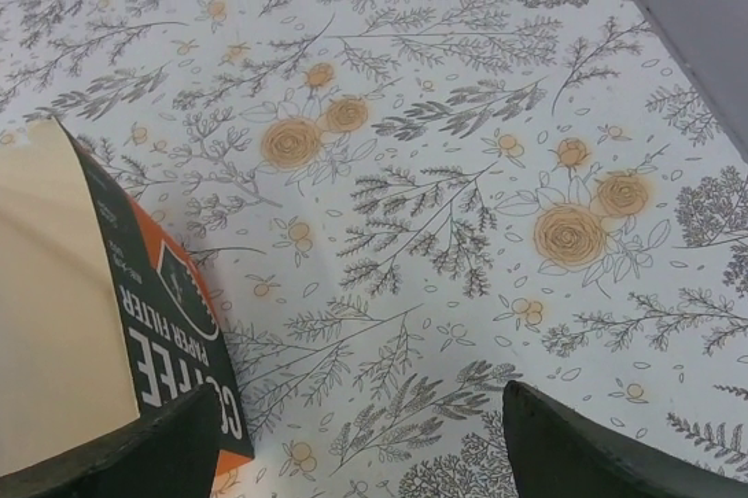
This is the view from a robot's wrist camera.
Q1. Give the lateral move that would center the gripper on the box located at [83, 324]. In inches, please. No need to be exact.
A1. left by 4 inches

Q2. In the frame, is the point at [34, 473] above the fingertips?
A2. no

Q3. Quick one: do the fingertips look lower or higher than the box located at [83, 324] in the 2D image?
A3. lower

